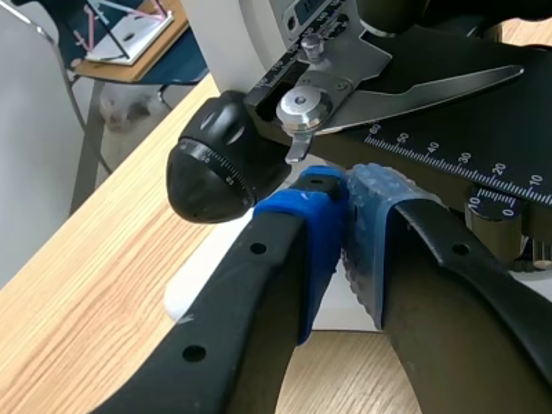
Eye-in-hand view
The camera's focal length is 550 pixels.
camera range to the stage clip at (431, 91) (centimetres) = 16
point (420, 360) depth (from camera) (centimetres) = 11
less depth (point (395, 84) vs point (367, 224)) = point (367, 224)
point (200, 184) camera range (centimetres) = 25
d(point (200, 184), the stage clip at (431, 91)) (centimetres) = 12
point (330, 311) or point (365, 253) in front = point (365, 253)
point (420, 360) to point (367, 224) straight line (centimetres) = 3
